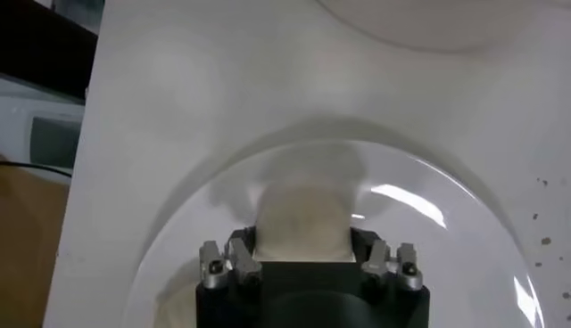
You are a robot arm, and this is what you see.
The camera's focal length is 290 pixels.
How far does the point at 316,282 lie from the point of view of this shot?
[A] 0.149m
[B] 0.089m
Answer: [A]
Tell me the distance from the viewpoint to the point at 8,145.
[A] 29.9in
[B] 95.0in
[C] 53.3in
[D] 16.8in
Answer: [A]
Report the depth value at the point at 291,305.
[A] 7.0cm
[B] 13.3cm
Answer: [B]
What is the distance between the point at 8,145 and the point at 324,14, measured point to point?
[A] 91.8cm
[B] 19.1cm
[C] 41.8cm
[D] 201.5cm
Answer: [A]
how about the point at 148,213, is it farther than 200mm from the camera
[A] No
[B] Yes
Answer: [B]
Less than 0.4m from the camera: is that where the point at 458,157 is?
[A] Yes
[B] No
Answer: [A]
